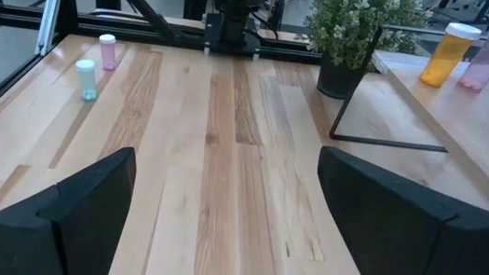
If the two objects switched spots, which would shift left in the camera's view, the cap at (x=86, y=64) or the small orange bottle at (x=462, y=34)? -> the small orange bottle
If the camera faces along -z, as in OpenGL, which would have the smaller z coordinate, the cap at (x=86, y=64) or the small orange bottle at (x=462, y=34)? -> the cap
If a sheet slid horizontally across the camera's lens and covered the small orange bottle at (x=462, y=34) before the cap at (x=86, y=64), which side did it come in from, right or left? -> right
